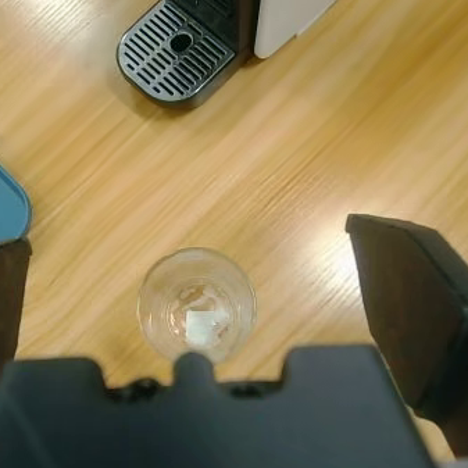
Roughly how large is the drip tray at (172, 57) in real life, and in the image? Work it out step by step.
True span ~ 8.6 cm
Edges: (133, 26), (211, 90)
Span in the image = sqrt((211 - 133)**2 + (90 - 26)**2) = 101 px
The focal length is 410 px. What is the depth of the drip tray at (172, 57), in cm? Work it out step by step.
Distance = focal length * true span / span in the image = 410 * 8.6 / 101 = 34.9 cm
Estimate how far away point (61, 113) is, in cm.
36.4
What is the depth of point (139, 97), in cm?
36.2
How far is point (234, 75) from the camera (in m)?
0.36
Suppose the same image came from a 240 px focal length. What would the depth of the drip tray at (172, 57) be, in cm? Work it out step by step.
Distance = focal length * true span / span in the image = 240 * 8.6 / 101 = 20.4 cm
